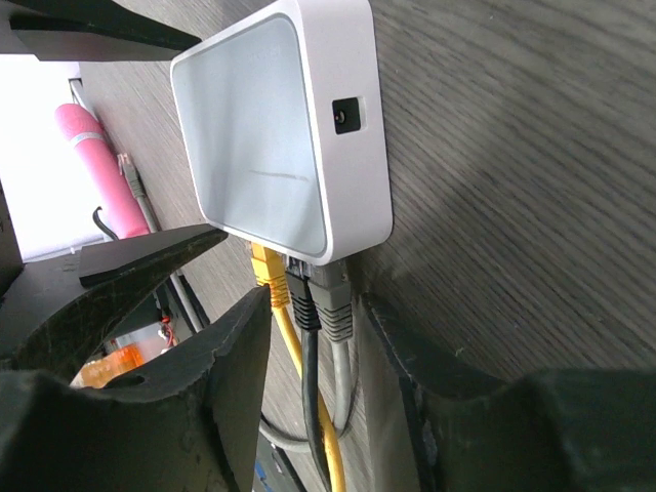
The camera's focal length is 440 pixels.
Query: Need to know if the spot at column 392, row 422 is further from the camera than the spot at column 361, row 255.
Result: No
Query: What is the depth value of the spot at column 191, row 121?
Result: 17.2 cm
Query: What's nearer the camera in this picture, the spot at column 370, row 244 or the spot at column 319, row 85?
Result: The spot at column 319, row 85
Query: which is nearer, the spot at column 14, row 175 or the spot at column 506, row 162
Result: The spot at column 506, row 162
Query: If I drew a straight line from the spot at column 361, row 255 to the spot at column 319, row 85, how long would it be?
Result: 6.0 cm
